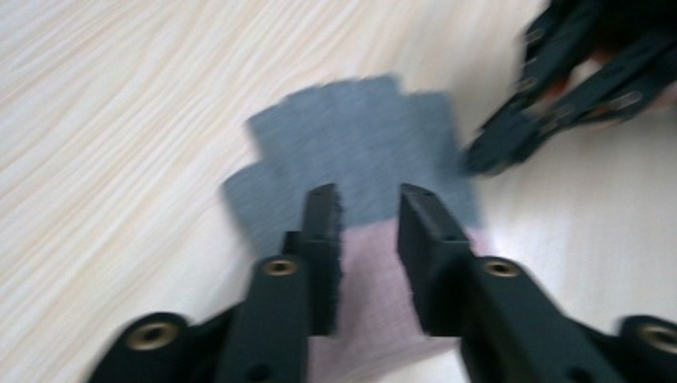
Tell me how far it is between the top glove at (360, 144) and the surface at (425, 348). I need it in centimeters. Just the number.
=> 11.2
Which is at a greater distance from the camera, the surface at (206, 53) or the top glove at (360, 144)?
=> surface at (206, 53)
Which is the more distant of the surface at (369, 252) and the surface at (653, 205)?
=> surface at (653, 205)
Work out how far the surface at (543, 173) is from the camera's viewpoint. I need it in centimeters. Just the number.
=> 21.2
